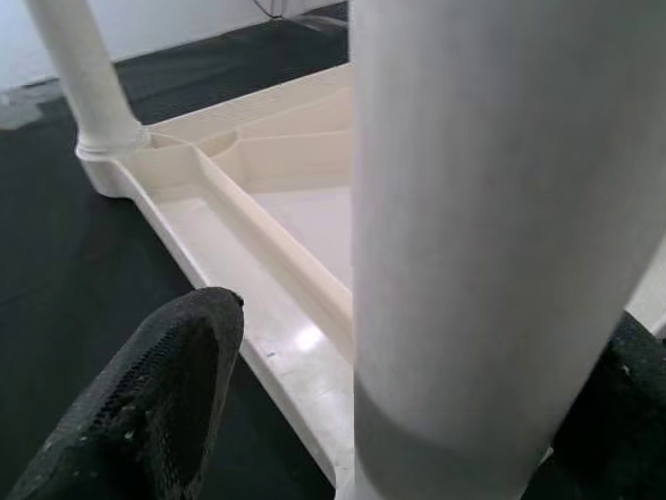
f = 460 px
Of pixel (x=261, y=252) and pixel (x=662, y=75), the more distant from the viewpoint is pixel (x=261, y=252).
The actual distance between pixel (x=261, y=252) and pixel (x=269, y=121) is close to 135mm.
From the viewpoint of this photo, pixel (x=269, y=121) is 351mm away.
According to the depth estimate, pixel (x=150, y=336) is 72mm from the camera.
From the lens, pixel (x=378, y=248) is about 57mm away.
